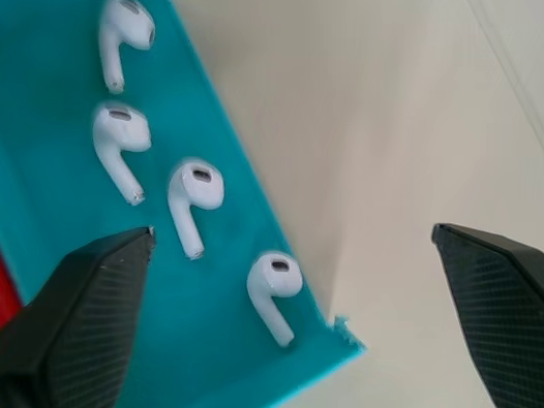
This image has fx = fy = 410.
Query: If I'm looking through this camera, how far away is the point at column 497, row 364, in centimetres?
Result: Roughly 7.6 centimetres.
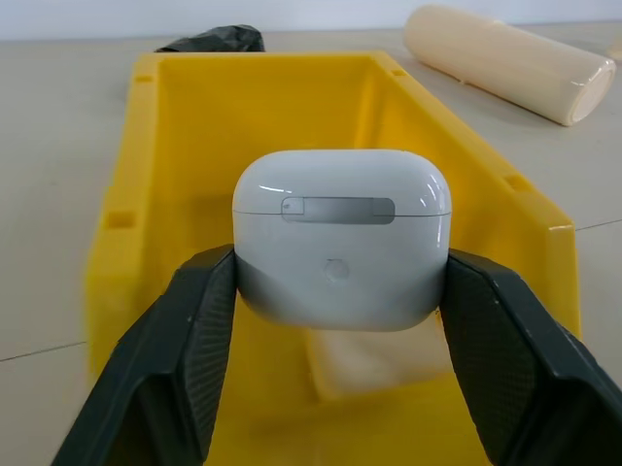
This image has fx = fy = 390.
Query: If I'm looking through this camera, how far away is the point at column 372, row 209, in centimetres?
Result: Roughly 8.8 centimetres.
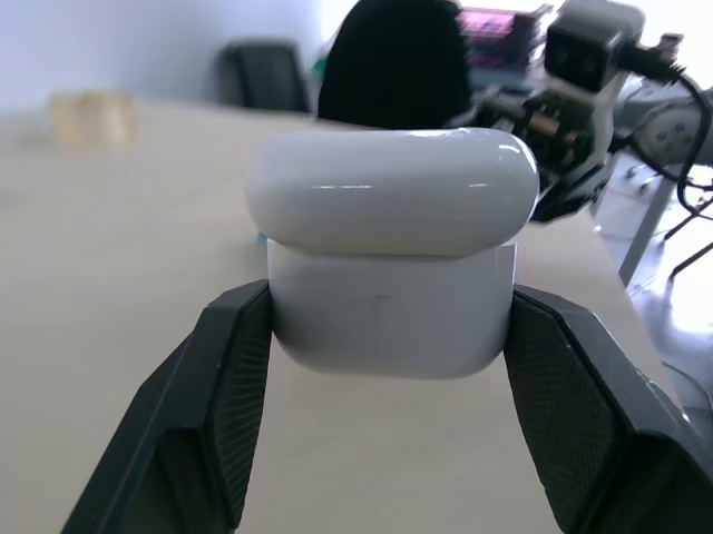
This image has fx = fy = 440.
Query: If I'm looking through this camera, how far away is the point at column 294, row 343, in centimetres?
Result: Roughly 9.3 centimetres.
